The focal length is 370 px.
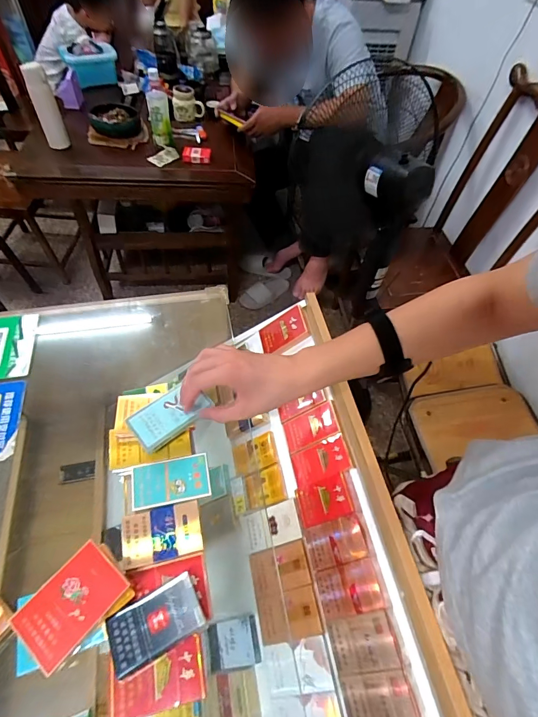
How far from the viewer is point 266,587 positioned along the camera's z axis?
53.6 cm

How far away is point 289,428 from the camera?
62.3 cm

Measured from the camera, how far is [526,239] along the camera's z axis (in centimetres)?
112.0

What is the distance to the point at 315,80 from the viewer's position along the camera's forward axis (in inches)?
48.01

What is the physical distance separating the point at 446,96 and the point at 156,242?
117.0cm

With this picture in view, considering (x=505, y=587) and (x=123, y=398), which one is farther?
(x=123, y=398)

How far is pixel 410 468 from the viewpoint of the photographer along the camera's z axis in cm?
136.4

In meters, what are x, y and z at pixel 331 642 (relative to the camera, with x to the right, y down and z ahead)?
(0.080, 0.360, 0.471)

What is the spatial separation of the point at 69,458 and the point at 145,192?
836 mm

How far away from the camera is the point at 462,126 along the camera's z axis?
4.055 feet

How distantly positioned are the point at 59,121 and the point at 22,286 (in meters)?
0.857

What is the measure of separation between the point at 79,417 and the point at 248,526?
21.01 inches

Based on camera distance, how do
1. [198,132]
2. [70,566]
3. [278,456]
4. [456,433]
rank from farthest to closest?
1. [198,132]
2. [456,433]
3. [278,456]
4. [70,566]

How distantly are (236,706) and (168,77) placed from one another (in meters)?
1.860

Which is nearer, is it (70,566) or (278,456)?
(70,566)

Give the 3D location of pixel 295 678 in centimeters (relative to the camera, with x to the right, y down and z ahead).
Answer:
(3.4, 41.0, 47.5)

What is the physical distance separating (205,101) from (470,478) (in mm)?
1574

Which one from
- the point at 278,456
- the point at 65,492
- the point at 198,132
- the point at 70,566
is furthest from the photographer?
the point at 198,132

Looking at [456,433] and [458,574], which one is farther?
[456,433]

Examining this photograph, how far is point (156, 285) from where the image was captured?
183.0 cm

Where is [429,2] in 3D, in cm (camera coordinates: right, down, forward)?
(57.5, -128.2, 133.3)

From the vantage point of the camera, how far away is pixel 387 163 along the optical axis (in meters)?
0.790

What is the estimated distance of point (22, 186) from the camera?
112.3cm
